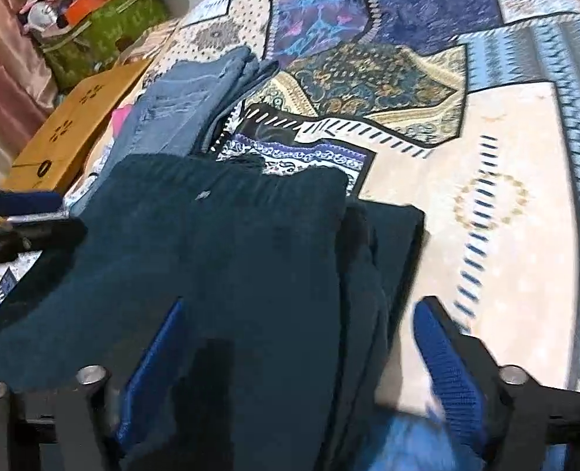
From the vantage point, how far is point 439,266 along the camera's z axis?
20.6cm

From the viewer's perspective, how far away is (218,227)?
0.160m

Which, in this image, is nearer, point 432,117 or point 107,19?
point 432,117

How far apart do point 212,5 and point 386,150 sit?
1.991 ft

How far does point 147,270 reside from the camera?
0.149 meters

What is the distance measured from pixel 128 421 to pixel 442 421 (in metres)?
0.142

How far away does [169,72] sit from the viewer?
1.731ft

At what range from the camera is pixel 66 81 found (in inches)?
59.79

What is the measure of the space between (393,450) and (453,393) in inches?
3.60

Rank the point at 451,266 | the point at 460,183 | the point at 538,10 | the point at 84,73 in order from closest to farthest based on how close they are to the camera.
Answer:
1. the point at 451,266
2. the point at 460,183
3. the point at 538,10
4. the point at 84,73

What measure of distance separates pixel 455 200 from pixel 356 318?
150 millimetres

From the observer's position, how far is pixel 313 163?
298 millimetres

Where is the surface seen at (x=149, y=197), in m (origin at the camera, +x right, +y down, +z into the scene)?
(-0.075, -0.020, 0.183)

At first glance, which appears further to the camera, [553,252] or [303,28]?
[303,28]

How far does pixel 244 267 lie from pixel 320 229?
0.114 feet

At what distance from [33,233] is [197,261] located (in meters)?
0.098

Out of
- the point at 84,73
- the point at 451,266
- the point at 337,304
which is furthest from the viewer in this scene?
the point at 84,73

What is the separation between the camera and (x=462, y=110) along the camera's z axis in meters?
0.298

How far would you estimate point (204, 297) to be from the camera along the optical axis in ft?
0.454

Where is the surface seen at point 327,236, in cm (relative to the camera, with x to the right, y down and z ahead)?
(1.5, 0.1, 14.6)

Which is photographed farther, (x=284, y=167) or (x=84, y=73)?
(x=84, y=73)

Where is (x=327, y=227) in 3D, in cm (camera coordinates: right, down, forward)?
(1.5, -0.3, 14.9)

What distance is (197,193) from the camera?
0.583 ft
